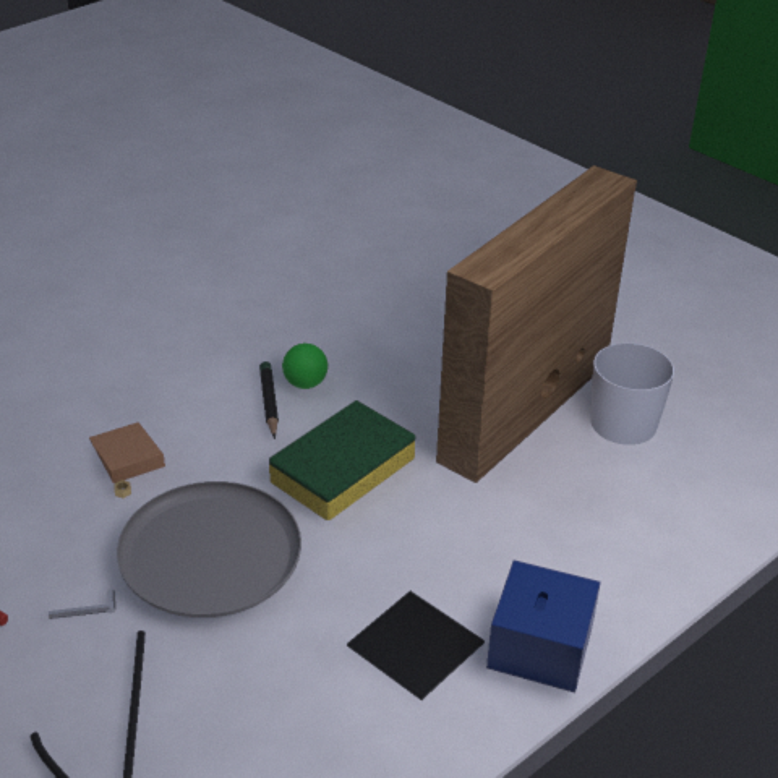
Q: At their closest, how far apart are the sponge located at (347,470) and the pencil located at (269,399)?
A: 30 millimetres
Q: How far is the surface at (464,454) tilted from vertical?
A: 0 deg
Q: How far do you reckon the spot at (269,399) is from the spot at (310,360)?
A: 48 millimetres
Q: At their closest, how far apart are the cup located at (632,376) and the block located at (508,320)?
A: 20 millimetres
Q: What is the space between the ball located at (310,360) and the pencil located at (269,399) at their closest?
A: 11 millimetres
